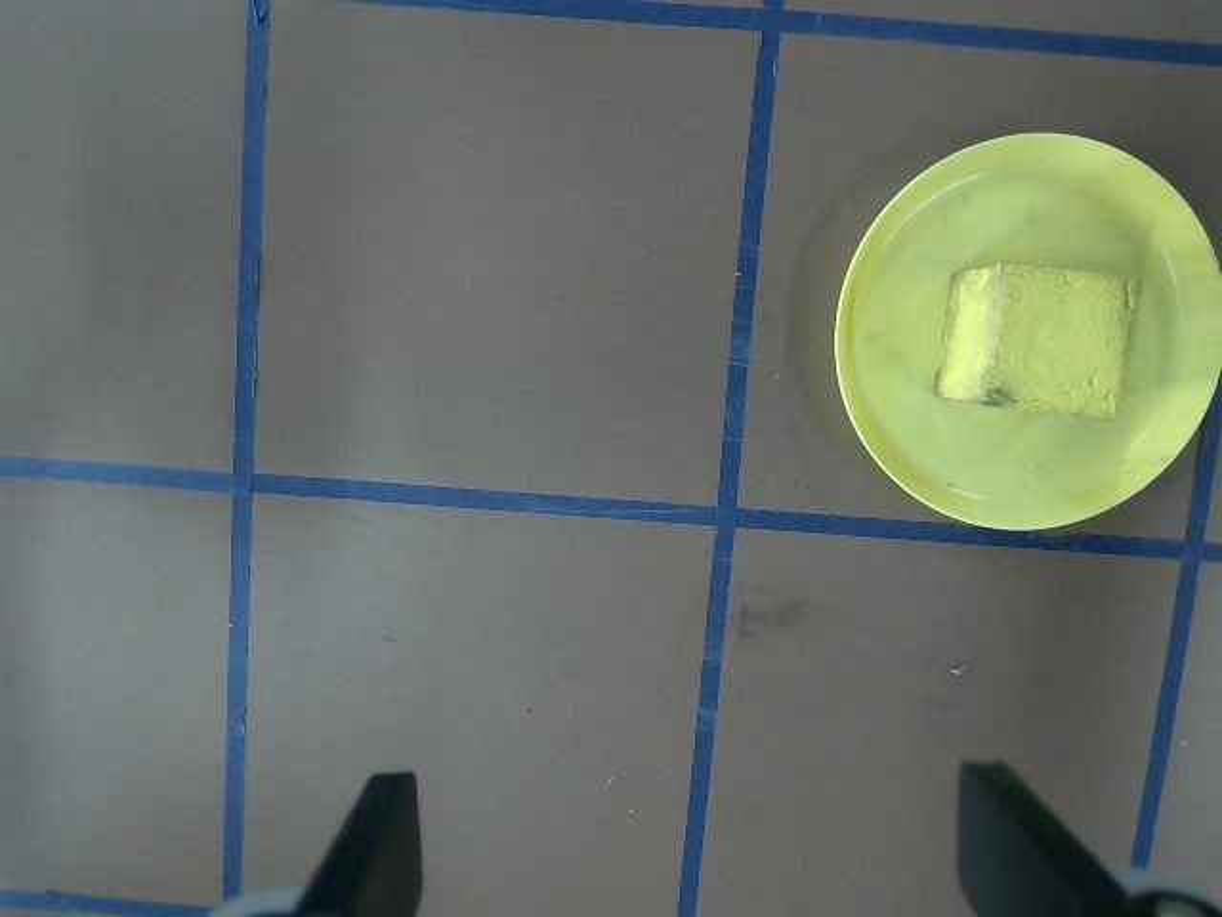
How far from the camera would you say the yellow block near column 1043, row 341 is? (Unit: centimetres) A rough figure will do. Approximately 37 centimetres
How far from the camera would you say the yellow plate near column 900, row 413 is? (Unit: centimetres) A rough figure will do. Approximately 43 centimetres
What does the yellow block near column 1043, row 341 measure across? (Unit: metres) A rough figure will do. Approximately 0.08 metres
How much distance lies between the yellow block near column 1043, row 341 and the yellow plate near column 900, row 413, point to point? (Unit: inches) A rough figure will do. Approximately 3 inches
